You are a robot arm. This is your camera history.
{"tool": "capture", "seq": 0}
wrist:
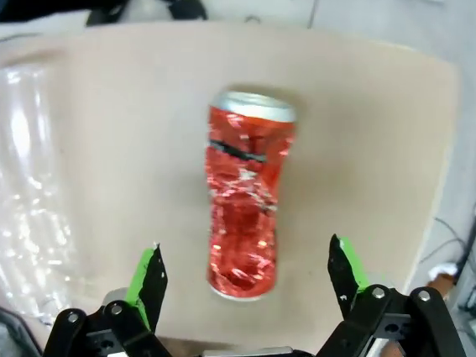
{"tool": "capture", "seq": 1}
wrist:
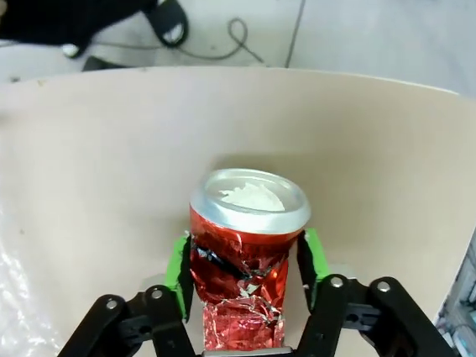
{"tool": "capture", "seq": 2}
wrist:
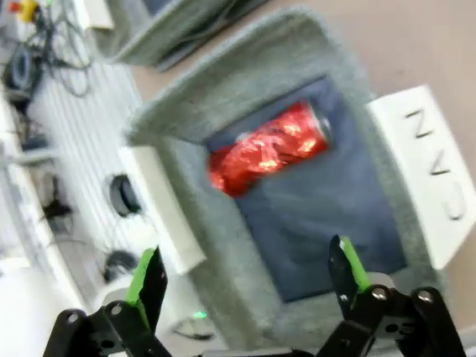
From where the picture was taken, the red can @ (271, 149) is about 0.279m away.
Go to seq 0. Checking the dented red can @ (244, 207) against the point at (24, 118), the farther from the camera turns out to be the point at (24, 118).
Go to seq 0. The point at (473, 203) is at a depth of 1.096m.
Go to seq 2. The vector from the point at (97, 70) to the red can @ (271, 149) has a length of 0.526m.
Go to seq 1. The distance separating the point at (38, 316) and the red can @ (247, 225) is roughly 0.211m.
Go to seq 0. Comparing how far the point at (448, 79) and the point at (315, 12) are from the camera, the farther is the point at (315, 12).
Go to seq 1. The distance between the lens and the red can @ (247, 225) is 0.113m.
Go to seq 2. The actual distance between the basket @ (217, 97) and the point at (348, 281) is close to 0.238m.
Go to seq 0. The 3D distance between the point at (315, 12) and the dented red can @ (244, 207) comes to 0.943m.
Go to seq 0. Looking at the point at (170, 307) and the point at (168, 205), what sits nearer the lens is the point at (168, 205).
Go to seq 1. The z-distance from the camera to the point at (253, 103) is 0.137m.
